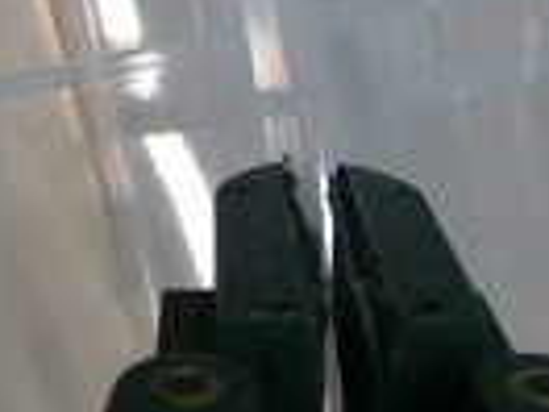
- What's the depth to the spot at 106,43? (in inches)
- around 11.0 in
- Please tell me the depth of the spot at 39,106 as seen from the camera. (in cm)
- around 27.4 cm
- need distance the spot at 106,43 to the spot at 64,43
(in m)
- around 0.013 m
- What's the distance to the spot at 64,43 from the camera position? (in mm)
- around 277 mm
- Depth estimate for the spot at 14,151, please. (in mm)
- around 272 mm
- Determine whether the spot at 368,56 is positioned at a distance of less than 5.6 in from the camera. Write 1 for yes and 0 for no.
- 0
